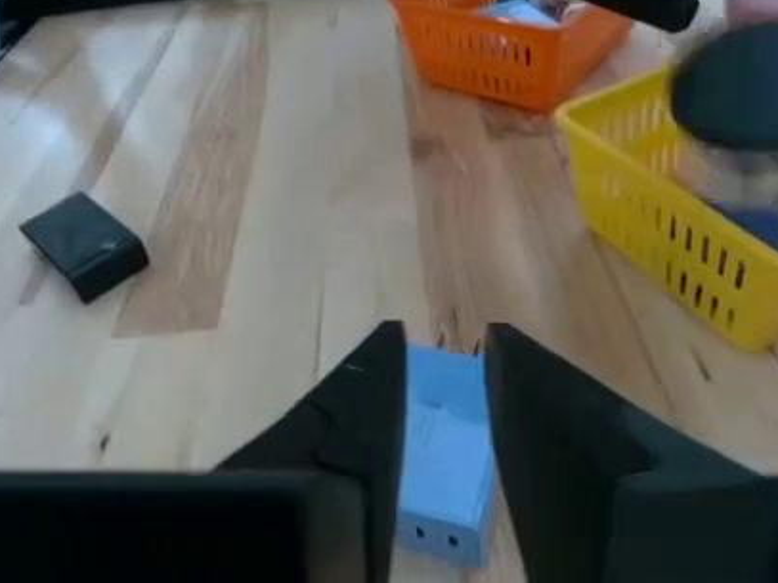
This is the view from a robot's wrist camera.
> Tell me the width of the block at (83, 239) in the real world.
around 3.4 centimetres
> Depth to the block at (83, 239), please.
around 28.4 centimetres
